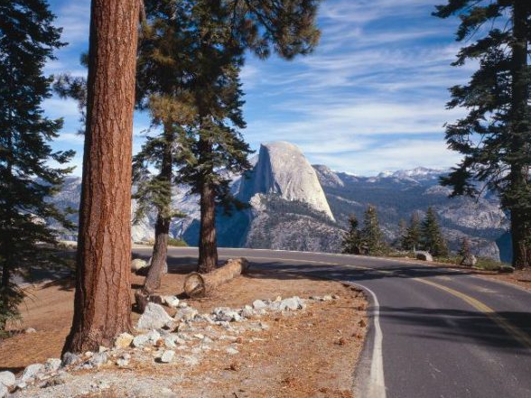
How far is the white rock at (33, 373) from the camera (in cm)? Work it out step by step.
Opposite edges: (20, 381), (42, 363)
True size ≈ 38.6 cm
Size in pixels = sqrt((42 - 20)^2 + (381 - 363)^2) = 28 px
Focal length ≈ 390 px
Distance from the camera = focal length * true size / size in pixels = 390 * 38.6 / 28 = 537.6 cm
